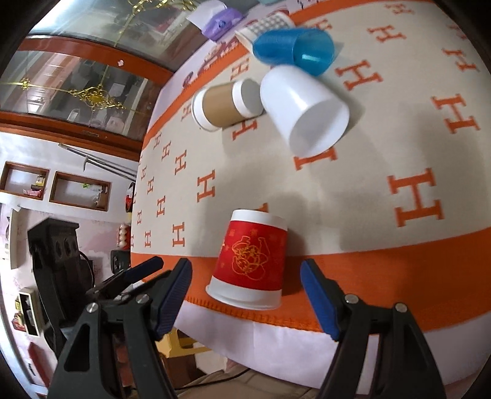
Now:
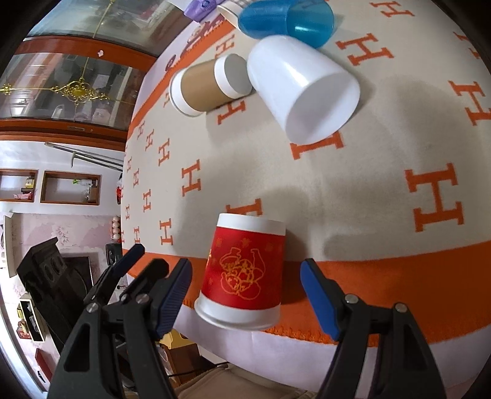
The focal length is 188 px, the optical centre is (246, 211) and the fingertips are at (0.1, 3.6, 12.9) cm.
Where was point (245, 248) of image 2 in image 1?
[254, 236]
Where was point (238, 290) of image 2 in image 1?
[246, 271]
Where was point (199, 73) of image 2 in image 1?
[219, 93]
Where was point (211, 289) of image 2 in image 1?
[222, 272]
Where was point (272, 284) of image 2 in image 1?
[274, 269]
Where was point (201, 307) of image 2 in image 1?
[213, 289]
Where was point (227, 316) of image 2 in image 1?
[236, 295]
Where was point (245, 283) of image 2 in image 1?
[252, 266]
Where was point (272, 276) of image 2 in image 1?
[275, 263]
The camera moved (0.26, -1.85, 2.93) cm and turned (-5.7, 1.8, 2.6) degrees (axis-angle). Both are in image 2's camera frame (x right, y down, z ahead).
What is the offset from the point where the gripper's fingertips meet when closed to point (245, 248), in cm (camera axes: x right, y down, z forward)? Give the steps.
Match in image 1: (254, 236)
Lens distortion: small
Corrected for the turn = (254, 236) rotated by (5.7, -1.8, -2.6) degrees = (249, 217)
Shift in y = 217 - 248 = -31 px
Pixels from centre = 217 - 211 = 6 px
Depth = (focal length * move down - pixels from centre * move ahead) / shift = (188 * (-1.85) - 6 * 2.93) / (-31) = (-347.8 - 17.58) / (-31) = -365.38 / (-31) = 11.8 cm
Right of the camera = (x - centre x) * depth / focal length = (245 - 246) * 11.8 / 188 = -0.1 cm
Down from the camera = (y - centre y) * depth / focal length = (248 - 211) * 11.8 / 188 = 2.3 cm
From the fingertips = (right, down, depth) - fingertips = (-0.1, 2.3, 11.8) - (0.1, 3.6, 12.9) = (-0.2, -1.3, -1.1) cm
Is that point where the fingertips would close? maybe
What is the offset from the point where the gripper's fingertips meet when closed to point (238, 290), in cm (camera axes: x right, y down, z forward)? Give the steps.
Match in image 1: (246, 271)
Lens distortion: small
Corrected for the turn = (246, 271) rotated by (5.7, -1.8, -2.6) degrees = (242, 251)
Shift in y = 251 - 290 = -39 px
Pixels from centre = 251 - 211 = 40 px
Depth = (focal length * move down - pixels from centre * move ahead) / shift = (188 * (-1.85) - 40 * 2.93) / (-39) = (-347.8 - 117.2) / (-39) = -465 / (-39) = 11.9 cm
Right of the camera ~ -0.5 cm
Down from the camera ~ 5.3 cm
From the fingertips = (right, down, depth) - fingertips = (-0.5, 5.3, 11.9) - (0.1, 3.6, 12.9) = (-0.6, 1.7, -1.0) cm
Is that point where the fingertips would close? maybe
